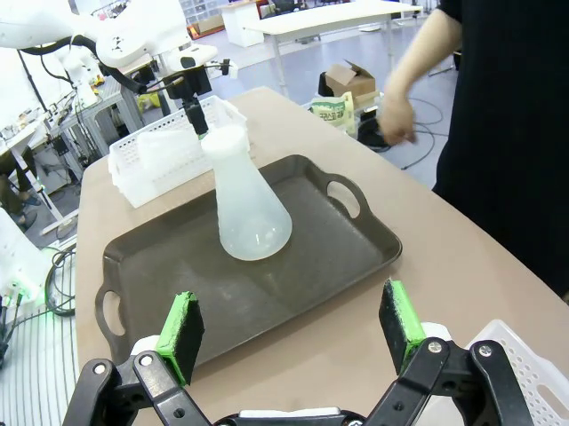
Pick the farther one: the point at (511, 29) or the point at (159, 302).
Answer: point at (159, 302)
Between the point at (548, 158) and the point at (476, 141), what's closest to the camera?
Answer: point at (548, 158)
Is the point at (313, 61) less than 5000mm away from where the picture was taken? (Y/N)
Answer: Y.
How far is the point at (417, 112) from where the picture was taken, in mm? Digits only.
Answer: 2335
